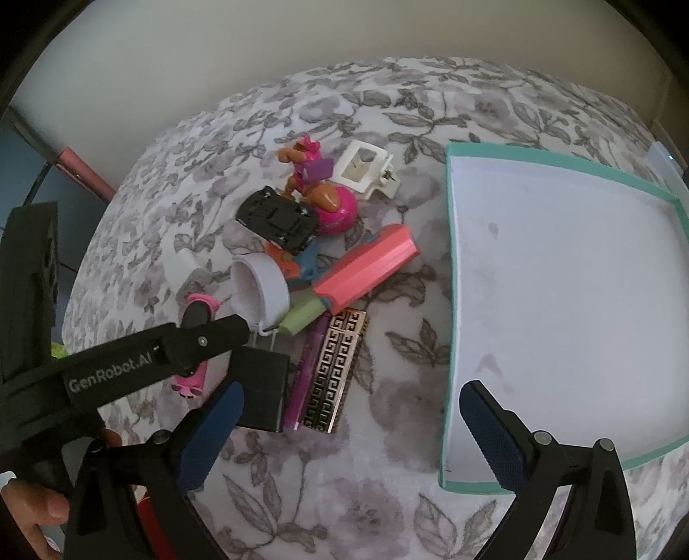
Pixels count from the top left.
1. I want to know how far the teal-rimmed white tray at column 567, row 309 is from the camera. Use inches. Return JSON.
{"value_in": 5.3}
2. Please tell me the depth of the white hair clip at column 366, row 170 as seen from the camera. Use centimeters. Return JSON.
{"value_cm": 19.5}
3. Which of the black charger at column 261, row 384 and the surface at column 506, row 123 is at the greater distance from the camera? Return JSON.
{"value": "surface at column 506, row 123"}
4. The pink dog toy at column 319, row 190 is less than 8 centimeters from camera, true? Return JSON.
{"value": false}
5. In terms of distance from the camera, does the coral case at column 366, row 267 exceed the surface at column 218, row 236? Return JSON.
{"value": false}
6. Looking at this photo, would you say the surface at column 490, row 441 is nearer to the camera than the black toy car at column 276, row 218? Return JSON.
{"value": true}
